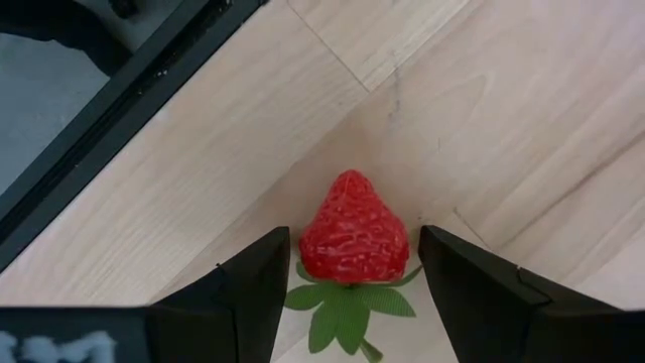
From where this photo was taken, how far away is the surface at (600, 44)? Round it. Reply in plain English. Around 10 centimeters.
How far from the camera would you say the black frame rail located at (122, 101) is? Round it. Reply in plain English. The camera is 11 centimeters from the black frame rail located at (122, 101).
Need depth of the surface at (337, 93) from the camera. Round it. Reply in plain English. 10 centimeters.
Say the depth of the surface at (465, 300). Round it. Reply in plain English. I'd say 8 centimeters.
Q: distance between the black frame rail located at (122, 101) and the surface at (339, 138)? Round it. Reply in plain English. Estimated: 7 centimeters.
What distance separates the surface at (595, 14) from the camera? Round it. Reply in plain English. 10 centimeters.
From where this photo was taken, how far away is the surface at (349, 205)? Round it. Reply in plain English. Depth: 9 centimeters.
